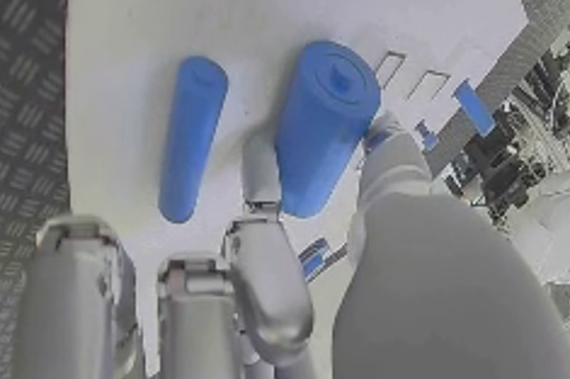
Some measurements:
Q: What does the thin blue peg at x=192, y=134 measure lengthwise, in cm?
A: approximately 5.0 centimetres
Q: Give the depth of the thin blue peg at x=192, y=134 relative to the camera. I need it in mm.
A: approximately 85 millimetres
